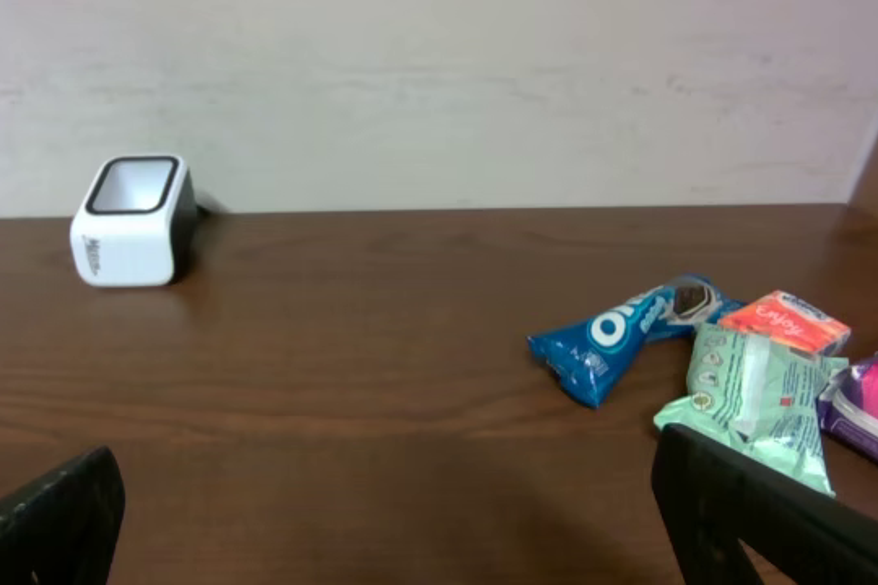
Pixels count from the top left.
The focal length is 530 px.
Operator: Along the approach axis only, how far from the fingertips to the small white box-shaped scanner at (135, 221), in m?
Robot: Moving straight along its axis, the tool tip reaches the level of the small white box-shaped scanner at (135, 221) after 0.363 metres.
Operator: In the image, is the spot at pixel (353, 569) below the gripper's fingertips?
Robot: Yes.
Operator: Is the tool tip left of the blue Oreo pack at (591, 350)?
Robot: yes
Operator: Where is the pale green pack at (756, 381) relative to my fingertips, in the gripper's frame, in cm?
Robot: Using the gripper's own axes, the move from the fingertips to the pale green pack at (756, 381) is 22.1 centimetres to the right, 10.3 centimetres down and 18.4 centimetres forward.
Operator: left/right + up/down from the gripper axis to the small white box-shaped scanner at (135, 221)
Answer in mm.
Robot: The alignment correction needed for the small white box-shaped scanner at (135, 221) in the gripper frame is 208 millimetres to the left and 63 millimetres down.
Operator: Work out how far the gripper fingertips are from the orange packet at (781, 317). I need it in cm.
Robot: The gap from the gripper tips to the orange packet at (781, 317) is around 39.6 centimetres.
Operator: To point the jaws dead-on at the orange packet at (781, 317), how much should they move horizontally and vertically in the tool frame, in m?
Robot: Aligning the claw with the orange packet at (781, 317) in the gripper frame takes 0.285 metres to the right and 0.099 metres down.
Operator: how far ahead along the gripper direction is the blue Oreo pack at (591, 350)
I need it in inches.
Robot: The gripper's remaining advance to be level with the blue Oreo pack at (591, 350) is 8.8 inches.
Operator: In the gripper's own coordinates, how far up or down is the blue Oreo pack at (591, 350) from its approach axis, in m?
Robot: The up/down move of the end effector in its own frame that lines it up with the blue Oreo pack at (591, 350) is 0.106 metres down.
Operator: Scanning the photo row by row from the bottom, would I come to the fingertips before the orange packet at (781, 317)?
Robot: Yes.
